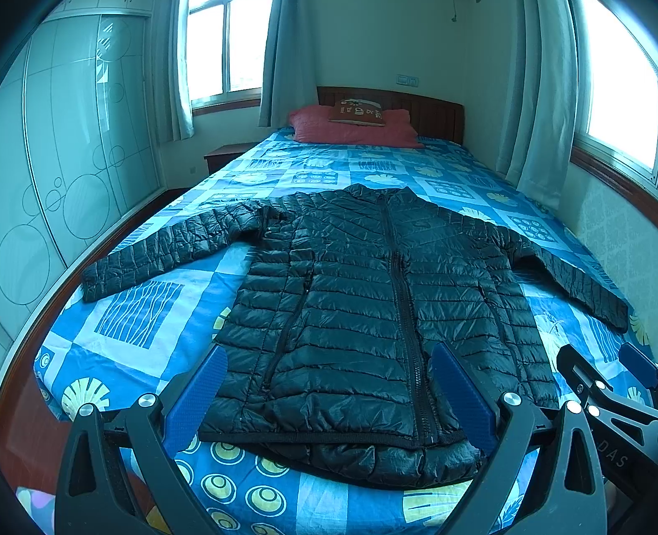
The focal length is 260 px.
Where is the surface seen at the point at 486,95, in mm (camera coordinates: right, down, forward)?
(1046, -1159, 1166)

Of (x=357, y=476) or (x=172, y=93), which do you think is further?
(x=172, y=93)

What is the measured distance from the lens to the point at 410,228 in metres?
0.581

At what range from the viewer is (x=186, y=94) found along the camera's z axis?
5.266ft

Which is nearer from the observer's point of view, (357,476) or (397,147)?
(357,476)

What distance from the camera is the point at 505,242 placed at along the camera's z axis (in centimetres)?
52.4

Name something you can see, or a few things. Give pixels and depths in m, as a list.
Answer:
- bed [131, 313]: 0.345 m
- black quilted puffer jacket [369, 313]: 0.356 m

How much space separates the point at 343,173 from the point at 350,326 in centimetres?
75.2

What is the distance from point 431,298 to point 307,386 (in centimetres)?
25.6

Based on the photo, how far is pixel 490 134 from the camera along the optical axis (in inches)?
48.20

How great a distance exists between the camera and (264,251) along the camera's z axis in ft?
1.564

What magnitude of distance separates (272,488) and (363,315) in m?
0.254

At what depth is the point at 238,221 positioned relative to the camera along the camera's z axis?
53.0 cm

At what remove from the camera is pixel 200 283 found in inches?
16.33

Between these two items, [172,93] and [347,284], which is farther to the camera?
[172,93]

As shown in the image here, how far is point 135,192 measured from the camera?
6.069 ft

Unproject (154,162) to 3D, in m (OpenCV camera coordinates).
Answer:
(-1.801, -1.103, 2.013)

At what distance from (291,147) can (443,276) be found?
1255mm
